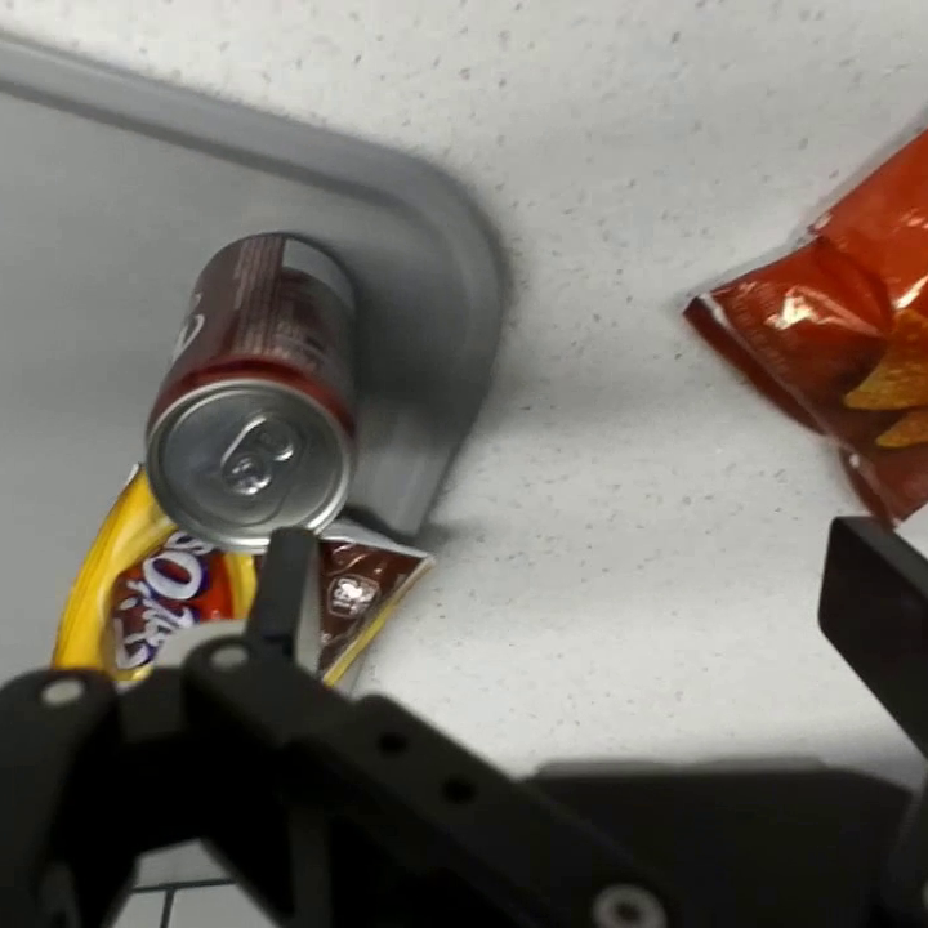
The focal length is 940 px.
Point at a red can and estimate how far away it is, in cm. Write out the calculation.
Location: (250, 436)
Endpoints: (159, 391), (353, 391)
Apparent size = 353 - 159 = 194 px
True size ≈ 5.1 cm
Distance = focal length · true size / apparent size = 940 · 5.1 / 194 = 24.7 cm
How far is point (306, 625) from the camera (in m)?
0.14
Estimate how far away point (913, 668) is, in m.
0.13
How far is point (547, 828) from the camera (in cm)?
7.9
